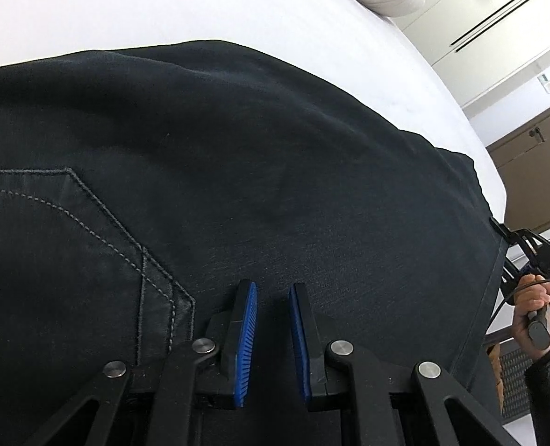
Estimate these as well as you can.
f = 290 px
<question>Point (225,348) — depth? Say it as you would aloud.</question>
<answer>seven centimetres</answer>
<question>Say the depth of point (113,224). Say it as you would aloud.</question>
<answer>nine centimetres</answer>
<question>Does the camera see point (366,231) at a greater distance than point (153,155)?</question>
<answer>yep</answer>
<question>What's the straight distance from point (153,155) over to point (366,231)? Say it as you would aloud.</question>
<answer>twelve centimetres</answer>
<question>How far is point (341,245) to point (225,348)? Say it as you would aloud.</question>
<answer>nine centimetres</answer>
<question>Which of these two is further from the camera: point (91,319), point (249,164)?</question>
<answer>point (249,164)</answer>
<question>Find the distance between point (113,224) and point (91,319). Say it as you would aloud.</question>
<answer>three centimetres</answer>
